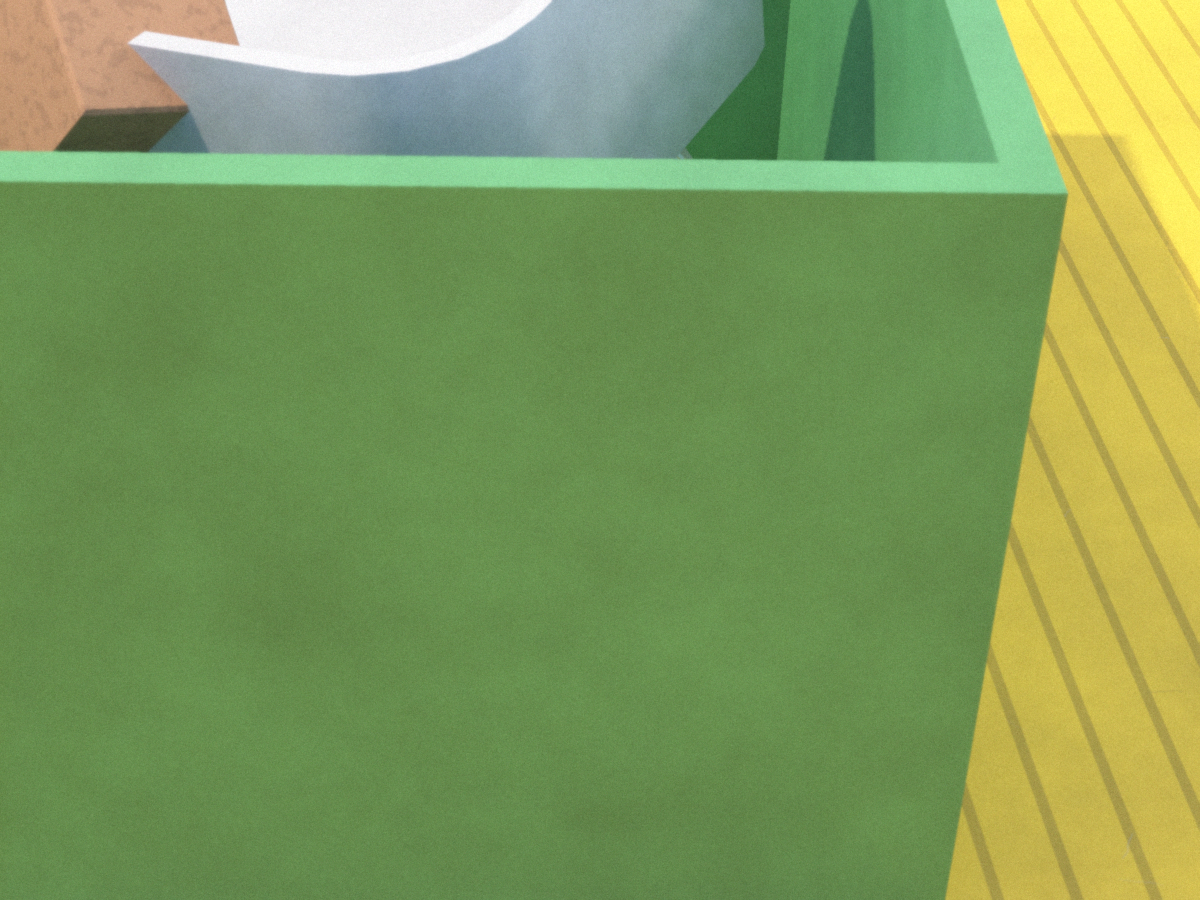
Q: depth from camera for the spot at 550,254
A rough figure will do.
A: 0.36 m
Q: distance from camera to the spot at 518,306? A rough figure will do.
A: 0.37 m
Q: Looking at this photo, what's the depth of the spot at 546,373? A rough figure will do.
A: 0.38 m
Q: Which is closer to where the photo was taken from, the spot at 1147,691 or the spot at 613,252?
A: The spot at 613,252
